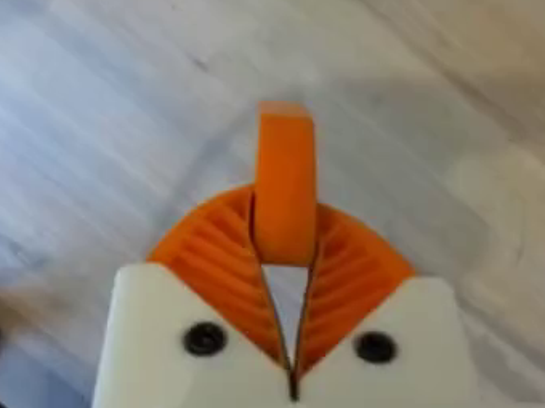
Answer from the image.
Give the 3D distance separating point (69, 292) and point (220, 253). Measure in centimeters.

Roughly 21.1cm.

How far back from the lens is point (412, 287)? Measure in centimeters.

Roughly 15.7cm.

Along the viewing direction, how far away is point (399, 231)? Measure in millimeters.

Roughly 328mm.

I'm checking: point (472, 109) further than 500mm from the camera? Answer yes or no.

No.

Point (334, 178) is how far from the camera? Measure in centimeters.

Roughly 32.4cm.

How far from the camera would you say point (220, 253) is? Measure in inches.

Roughly 6.7in.

